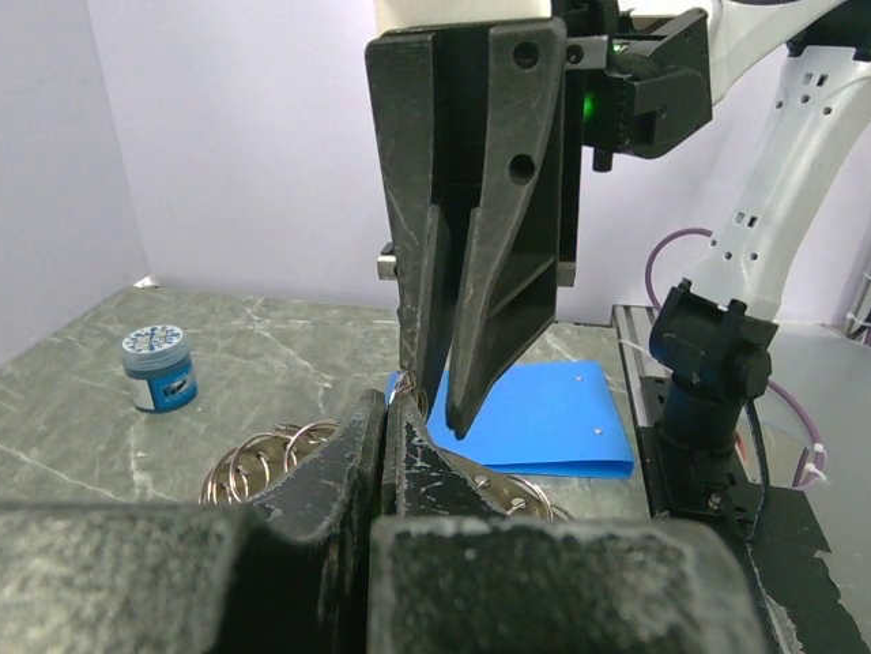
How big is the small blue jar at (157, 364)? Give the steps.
Real size ~ 8.9 cm
Endpoints: (150, 326), (166, 411)
Size in the image = sqrt((166 - 150)**2 + (411 - 326)**2) = 86 px
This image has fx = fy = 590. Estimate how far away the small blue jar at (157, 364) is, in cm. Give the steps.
Depth = focal length * real size / size in the image = 590 * 8.9 / 86 = 61.1 cm
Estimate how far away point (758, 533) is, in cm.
44.8
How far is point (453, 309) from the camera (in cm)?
18.7
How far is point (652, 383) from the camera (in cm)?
61.9
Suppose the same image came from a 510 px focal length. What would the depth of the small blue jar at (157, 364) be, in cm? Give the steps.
Depth = focal length * real size / size in the image = 510 * 8.9 / 86 = 52.8 cm
